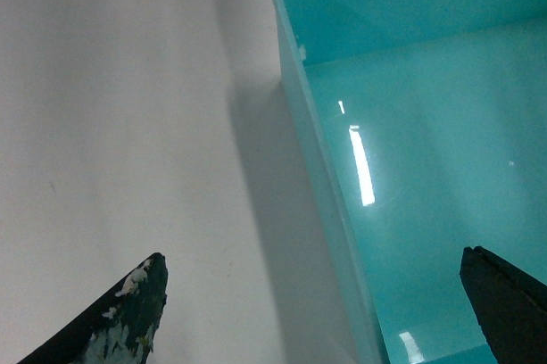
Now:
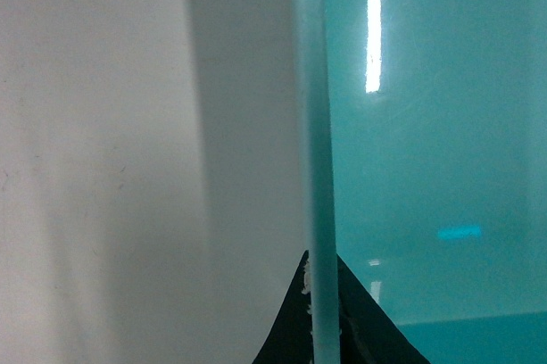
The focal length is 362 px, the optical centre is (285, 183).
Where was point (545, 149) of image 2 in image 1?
[474, 234]
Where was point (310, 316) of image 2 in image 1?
on the gripper
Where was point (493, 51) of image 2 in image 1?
[429, 176]
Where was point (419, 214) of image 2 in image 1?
[399, 279]
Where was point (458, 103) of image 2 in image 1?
[413, 207]
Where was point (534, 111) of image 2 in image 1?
[462, 210]
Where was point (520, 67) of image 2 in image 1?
[447, 185]
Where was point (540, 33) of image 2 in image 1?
[455, 165]
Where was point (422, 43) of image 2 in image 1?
[386, 173]
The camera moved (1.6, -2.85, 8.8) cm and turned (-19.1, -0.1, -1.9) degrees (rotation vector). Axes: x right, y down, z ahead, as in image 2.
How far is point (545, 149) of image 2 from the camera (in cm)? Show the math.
Same point in image 1: (474, 234)
Lens distortion: small
Without the rotation = (474, 234) rotated by (19.1, 0.1, 1.9) degrees = (476, 118)
Disparity in x = 476 − 545 = -69 px
Pixels from centre = 476 − 285 = 191 px
Depth = (focal length × move right − pixels from centre × move ahead) / disparity = (362 × 1.6 − 191 × 8.8) / (-69) = (579.2 − 1680.8) / (-69) = -1101.6 / (-69) = 16.0 cm
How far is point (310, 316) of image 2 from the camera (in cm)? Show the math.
Same point in image 1: it moves with the camera, so can't triangulate
Estimated depth ≈ 7.3 cm
